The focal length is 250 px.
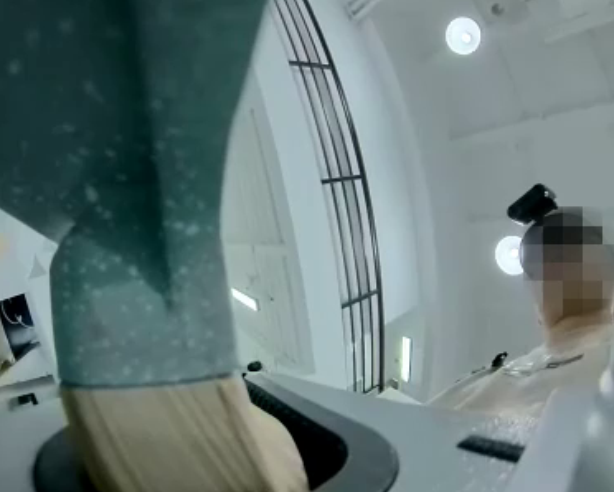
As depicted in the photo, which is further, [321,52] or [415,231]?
[415,231]

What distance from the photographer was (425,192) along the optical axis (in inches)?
152.99

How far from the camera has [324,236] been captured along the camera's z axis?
2.689 meters

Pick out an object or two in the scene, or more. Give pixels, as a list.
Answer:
- wooden handle (172,459)

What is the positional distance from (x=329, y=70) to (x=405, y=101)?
1.377 m

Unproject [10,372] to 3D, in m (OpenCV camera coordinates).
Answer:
(-0.737, 0.345, 0.298)

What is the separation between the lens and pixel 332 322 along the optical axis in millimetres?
2771

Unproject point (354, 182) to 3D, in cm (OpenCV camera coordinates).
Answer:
(59.6, -77.8, 317.1)

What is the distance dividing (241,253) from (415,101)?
3.635 m

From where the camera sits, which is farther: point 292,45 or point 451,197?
point 451,197

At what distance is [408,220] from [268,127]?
2599 millimetres

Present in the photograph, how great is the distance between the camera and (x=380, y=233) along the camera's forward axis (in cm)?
357.7

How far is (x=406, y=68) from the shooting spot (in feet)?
11.732

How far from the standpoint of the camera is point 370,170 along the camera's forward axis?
11.485 ft

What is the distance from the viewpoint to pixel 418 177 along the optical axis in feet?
12.781

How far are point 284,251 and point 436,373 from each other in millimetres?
3773

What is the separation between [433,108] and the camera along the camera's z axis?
3554 mm
